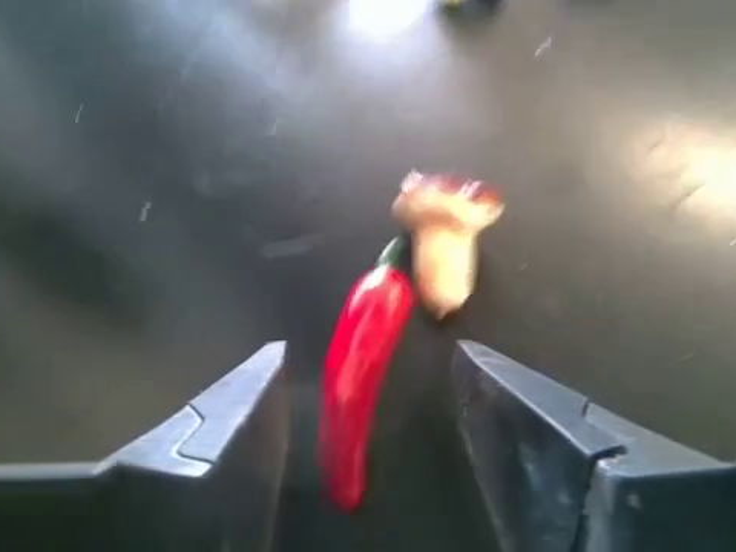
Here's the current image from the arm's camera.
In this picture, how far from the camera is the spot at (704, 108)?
about 17.9 cm
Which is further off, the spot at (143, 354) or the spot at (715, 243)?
the spot at (715, 243)
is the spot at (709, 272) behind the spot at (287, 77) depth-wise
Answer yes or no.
no
